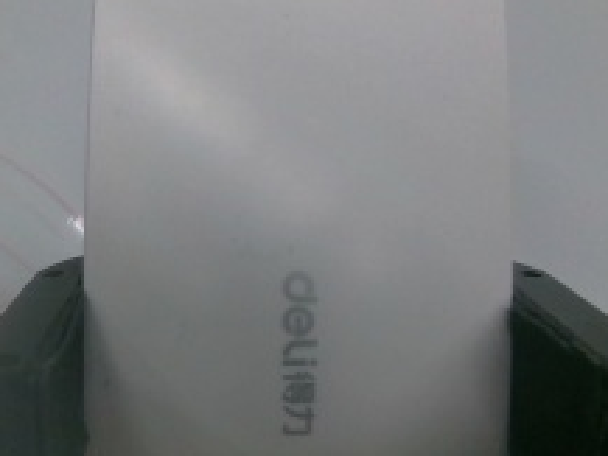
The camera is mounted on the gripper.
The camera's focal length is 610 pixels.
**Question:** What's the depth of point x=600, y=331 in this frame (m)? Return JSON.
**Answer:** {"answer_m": 0.079}

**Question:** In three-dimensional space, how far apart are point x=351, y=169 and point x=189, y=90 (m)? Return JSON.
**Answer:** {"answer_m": 0.025}

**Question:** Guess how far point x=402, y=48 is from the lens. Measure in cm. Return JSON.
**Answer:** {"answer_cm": 8.8}

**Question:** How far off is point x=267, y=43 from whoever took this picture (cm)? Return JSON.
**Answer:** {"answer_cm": 8.6}

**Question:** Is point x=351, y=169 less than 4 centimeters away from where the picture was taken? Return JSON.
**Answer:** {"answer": false}

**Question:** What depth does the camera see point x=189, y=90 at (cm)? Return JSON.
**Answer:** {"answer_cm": 8.4}

